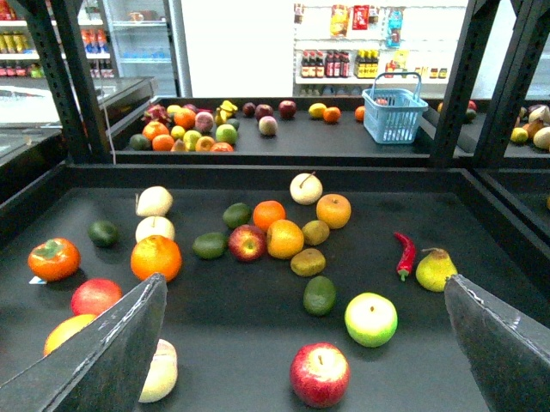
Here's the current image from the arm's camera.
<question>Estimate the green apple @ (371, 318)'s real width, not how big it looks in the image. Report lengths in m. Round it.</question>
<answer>0.08 meters</answer>
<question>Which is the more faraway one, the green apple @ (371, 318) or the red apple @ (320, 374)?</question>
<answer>the green apple</answer>
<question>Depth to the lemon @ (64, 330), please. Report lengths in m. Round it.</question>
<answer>0.48 meters</answer>
